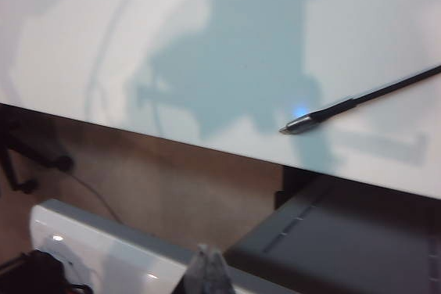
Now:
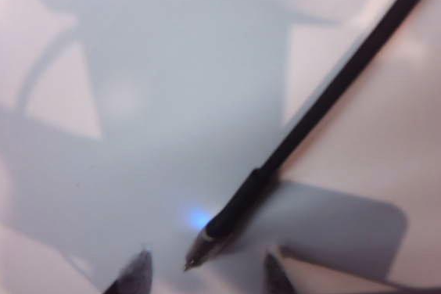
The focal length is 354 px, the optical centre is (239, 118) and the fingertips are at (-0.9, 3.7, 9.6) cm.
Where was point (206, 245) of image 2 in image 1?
[305, 121]
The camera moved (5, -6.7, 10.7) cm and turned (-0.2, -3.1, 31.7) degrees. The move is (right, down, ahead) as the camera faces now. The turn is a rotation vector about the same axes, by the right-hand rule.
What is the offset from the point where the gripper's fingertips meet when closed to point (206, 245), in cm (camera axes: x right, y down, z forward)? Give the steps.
Match in image 1: (305, 121)
Lens distortion: small
Corrected for the turn = (305, 121) rotated by (0.2, 3.1, -31.7) degrees = (315, 79)
Parallax in y = 79 - 245 = -166 px
Pixels from centre = 79 - 118 = -39 px
Depth = (focal length · move down - pixels from centre · move ahead) / parallax = (354 · (-6.7) - (-39) · 10.7) / (-166) = (-2371.8 - (-417.3)) / (-166) = -1954.5 / (-166) = 11.8 cm
Right of the camera = (x - centre x) · depth / focal length = (206 - 239) · 11.8 / 354 = -1.1 cm
Down from the camera = (y - centre y) · depth / focal length = (245 - 118) · 11.8 / 354 = 4.2 cm
From the fingertips = (right, down, depth) - fingertips = (-1.1, 4.2, 11.8) - (-0.9, 3.7, 9.6) = (-0.2, 0.5, 2.2) cm
Between the fingers? no
